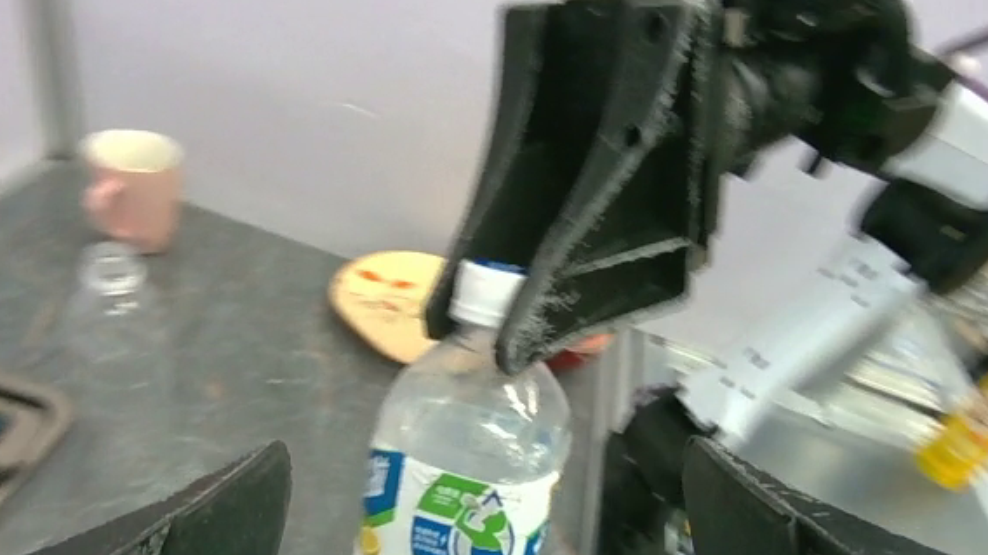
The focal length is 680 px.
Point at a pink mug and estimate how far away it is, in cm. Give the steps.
Position in the image: (131, 197)
Edges: (132, 131), (132, 244)
Span in pixels = 244 - 131 = 113 px
Physical span ~ 11.7 cm
Depth = focal length * physical span / span in pixels = 680 * 11.7 / 113 = 70.4 cm
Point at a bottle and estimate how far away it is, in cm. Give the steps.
Position in the image: (472, 441)
Edges: (363, 505), (539, 549)
Span in pixels = sqrt((539 - 363)**2 + (549 - 505)**2) = 181 px
Physical span ~ 6.1 cm
Depth = focal length * physical span / span in pixels = 680 * 6.1 / 181 = 22.9 cm
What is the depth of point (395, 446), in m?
0.223
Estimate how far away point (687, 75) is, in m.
0.207
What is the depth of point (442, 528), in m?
0.220
